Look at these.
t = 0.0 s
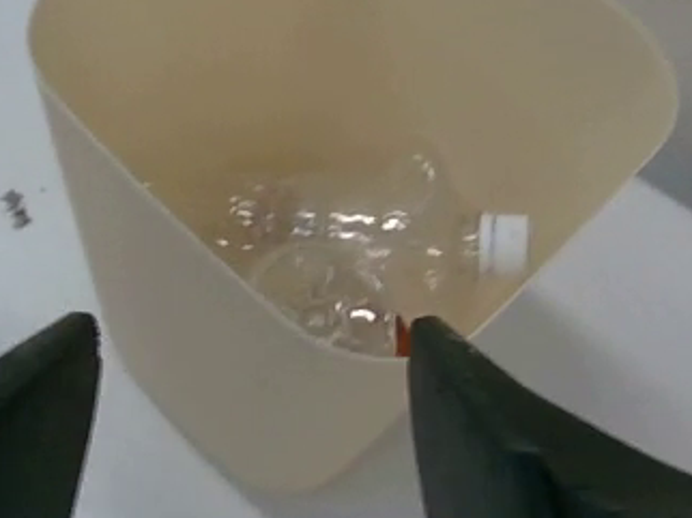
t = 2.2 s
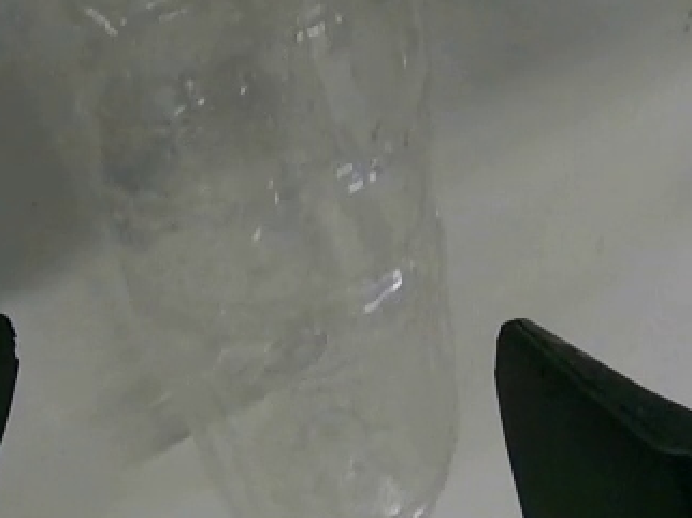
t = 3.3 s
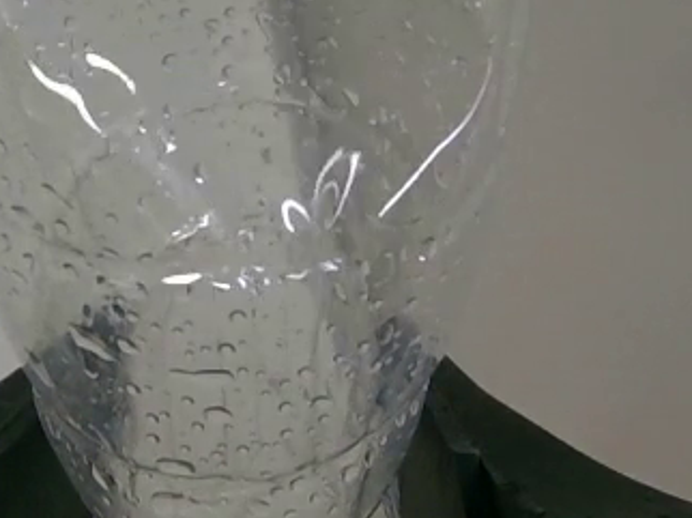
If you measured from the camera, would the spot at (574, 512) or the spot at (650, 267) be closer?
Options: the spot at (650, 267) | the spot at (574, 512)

the spot at (574, 512)

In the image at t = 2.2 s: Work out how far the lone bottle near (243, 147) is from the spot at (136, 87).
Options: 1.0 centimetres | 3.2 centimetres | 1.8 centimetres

3.2 centimetres

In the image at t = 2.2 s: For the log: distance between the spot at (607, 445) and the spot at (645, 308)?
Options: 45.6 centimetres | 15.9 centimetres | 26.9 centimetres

26.9 centimetres

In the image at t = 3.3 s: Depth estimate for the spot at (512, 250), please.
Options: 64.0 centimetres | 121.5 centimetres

64.0 centimetres

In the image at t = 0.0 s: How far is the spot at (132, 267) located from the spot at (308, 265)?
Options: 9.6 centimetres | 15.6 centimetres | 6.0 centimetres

15.6 centimetres

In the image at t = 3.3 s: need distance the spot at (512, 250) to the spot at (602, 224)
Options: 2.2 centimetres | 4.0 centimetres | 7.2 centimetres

7.2 centimetres

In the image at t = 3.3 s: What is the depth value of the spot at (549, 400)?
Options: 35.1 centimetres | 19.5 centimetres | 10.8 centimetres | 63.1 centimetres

63.1 centimetres

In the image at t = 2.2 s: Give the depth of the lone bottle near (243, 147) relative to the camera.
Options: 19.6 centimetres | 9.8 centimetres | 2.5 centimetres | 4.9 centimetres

19.6 centimetres

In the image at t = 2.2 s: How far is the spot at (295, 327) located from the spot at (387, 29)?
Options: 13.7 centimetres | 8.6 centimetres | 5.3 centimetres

8.6 centimetres

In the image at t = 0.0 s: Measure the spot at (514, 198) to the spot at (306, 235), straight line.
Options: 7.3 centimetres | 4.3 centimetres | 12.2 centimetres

12.2 centimetres

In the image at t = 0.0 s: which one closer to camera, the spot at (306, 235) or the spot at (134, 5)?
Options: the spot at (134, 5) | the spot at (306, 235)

the spot at (134, 5)

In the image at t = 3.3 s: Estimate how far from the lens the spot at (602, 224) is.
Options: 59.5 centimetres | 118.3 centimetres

59.5 centimetres

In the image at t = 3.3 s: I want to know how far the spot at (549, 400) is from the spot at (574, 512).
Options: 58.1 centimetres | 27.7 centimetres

58.1 centimetres

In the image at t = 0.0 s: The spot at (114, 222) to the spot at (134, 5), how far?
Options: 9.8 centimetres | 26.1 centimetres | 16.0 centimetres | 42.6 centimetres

9.8 centimetres

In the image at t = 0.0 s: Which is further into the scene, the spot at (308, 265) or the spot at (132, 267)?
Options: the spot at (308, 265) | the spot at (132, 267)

the spot at (308, 265)

